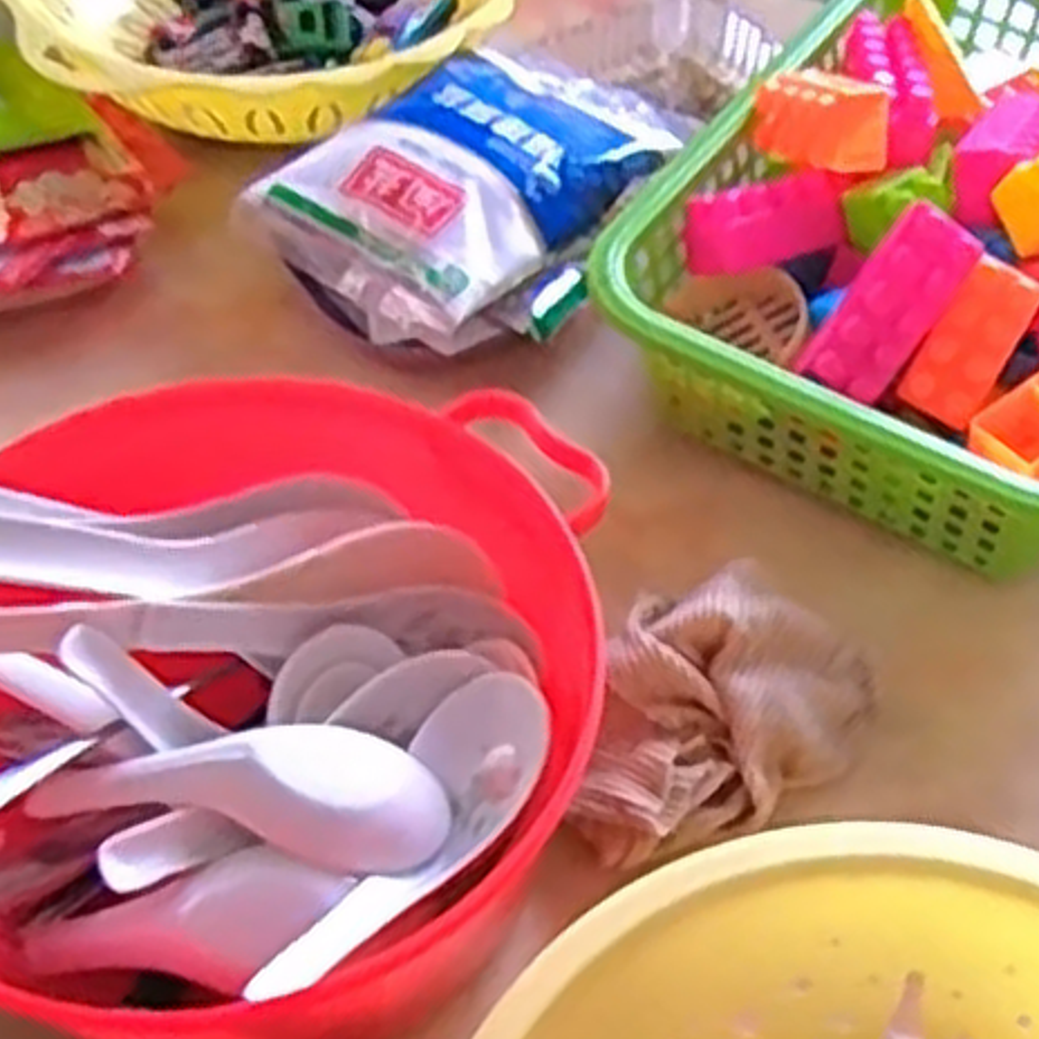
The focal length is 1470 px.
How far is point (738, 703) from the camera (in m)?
0.468
